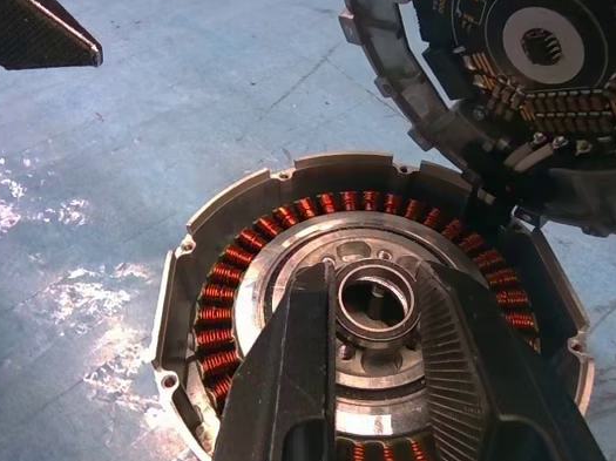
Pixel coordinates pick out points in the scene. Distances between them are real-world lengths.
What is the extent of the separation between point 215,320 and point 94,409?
0.043m

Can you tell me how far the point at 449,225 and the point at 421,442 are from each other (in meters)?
0.056

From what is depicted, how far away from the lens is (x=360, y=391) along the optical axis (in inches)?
3.88

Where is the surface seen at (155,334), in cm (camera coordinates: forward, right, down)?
(10.3, -3.3, 2.3)

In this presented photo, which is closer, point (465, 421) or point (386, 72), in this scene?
point (465, 421)

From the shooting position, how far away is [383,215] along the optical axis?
12.9cm

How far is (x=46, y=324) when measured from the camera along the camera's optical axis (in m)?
0.139

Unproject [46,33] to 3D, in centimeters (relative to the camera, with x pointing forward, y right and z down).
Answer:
(13.3, -7.5, -5.6)

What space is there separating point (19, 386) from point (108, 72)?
0.520 feet

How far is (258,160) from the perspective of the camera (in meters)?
0.187

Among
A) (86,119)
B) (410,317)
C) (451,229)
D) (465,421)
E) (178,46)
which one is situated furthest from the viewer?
(178,46)

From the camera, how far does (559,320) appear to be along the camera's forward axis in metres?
0.113

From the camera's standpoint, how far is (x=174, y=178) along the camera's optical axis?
18.0 cm

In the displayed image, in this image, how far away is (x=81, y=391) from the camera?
0.126m

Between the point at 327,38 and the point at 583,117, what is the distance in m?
0.192

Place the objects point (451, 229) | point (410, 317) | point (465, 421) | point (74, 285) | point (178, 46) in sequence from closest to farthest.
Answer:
1. point (465, 421)
2. point (410, 317)
3. point (451, 229)
4. point (74, 285)
5. point (178, 46)

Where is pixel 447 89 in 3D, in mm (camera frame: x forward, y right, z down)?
(108, 33, -33)

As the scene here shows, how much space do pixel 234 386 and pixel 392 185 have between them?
89mm

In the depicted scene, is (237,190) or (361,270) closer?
(361,270)

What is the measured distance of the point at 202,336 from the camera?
0.362ft

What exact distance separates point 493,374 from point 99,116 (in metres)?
0.196

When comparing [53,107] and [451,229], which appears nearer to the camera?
[451,229]

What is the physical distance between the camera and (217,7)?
27.7 cm
